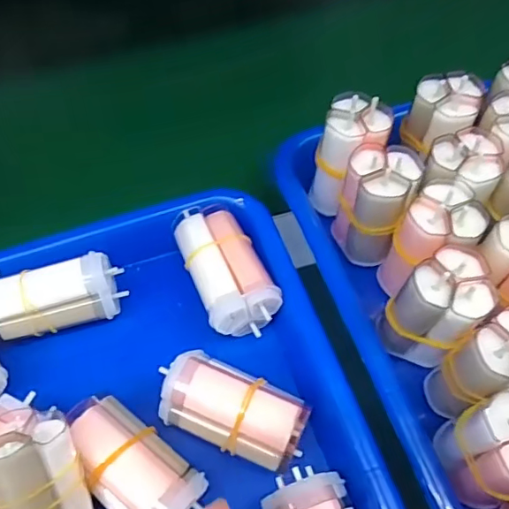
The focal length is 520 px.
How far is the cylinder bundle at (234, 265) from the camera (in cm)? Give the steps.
Edge pixels: (202, 211), (256, 336)
Physical size ≈ 7.4 cm
Apparent size = √((256 - 202)² + (336 - 211)²) = 136 px
Distance = focal length · physical size / apparent size = 520 · 7.4 / 136 = 28.3 cm
